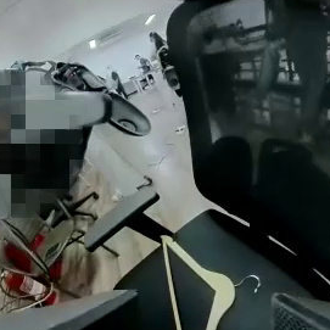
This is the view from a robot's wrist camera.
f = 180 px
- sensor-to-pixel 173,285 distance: 42.1 cm.
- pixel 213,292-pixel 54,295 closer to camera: Pixel 213,292.
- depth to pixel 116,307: 6.1 cm.
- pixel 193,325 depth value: 31.4 cm.
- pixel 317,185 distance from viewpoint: 21.1 cm.
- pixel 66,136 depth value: 14.7 cm.
